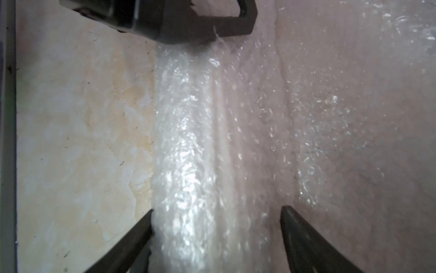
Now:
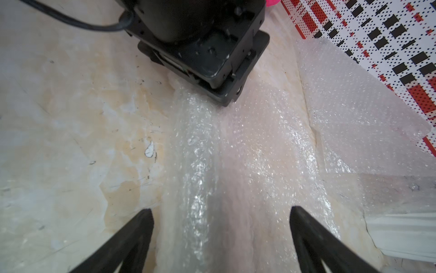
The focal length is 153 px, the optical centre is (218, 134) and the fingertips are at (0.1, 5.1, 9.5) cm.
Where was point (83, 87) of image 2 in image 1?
[109, 95]
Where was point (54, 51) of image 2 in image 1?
[89, 73]
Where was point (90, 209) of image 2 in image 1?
[124, 206]
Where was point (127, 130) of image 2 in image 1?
[145, 124]
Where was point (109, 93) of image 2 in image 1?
[127, 92]
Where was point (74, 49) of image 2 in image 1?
[100, 64]
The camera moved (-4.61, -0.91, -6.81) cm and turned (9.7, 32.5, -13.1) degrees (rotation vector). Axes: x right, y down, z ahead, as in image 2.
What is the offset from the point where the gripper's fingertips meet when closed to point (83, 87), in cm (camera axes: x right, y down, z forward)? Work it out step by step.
Same point in image 1: (109, 95)
Lens distortion: small
With the camera's turn undone = (109, 95) rotated by (-9.7, -32.5, 13.1) degrees = (-101, 36)
Disparity in x = -101 - 83 = -184 px
Pixels from centre = -101 - 218 = -319 px
Depth = (focal length * move right - pixels from centre * move ahead) / disparity = (153 * (-4.61) - (-319) * (-6.81)) / (-184) = (-705.33 - 2172.39) / (-184) = -2877.72 / (-184) = 15.6 cm
Right of the camera: about -13.9 cm
Down from the camera: about -4.5 cm
Offset = (right, down, depth) - fingertips = (-13.9, -4.5, 15.6) - (0.1, 5.1, 9.5) = (-14.0, -9.6, 6.1) cm
Between the fingers? no
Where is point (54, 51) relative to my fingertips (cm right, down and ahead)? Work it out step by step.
Same point in image 1: (89, 73)
Lens distortion: small
With the camera's turn undone = (89, 73) rotated by (-9.7, -32.5, 13.1) degrees = (-150, -25)
Disparity in x = -150 - 54 = -204 px
Pixels from centre = -150 - 218 = -368 px
Depth = (focal length * move right - pixels from centre * move ahead) / disparity = (153 * (-4.61) - (-368) * (-6.81)) / (-204) = (-705.33 - 2506.08) / (-204) = -3211.41 / (-204) = 15.7 cm
Right of the camera: about -17.1 cm
Down from the camera: about -7.9 cm
Offset = (right, down, depth) - fingertips = (-17.1, -7.9, 15.7) - (0.1, 5.1, 9.5) = (-17.2, -13.0, 6.2) cm
Between the fingers? no
